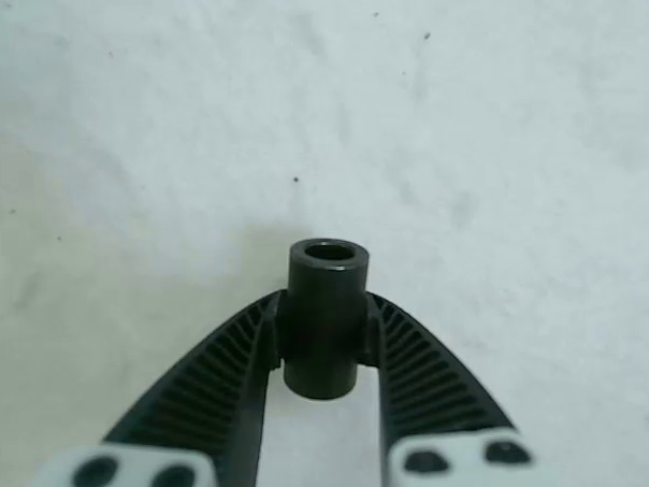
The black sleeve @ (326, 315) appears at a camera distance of 11.3 cm.
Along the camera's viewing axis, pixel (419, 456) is 7.4 cm out.
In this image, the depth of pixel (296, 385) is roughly 12.3 cm.
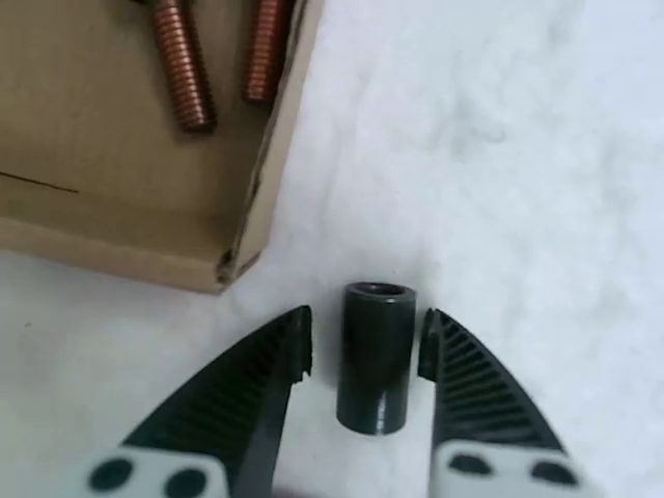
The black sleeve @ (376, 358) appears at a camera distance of 11.4 cm.
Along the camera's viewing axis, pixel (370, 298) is 11.2 cm out.
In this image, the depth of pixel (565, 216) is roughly 12.1 cm.
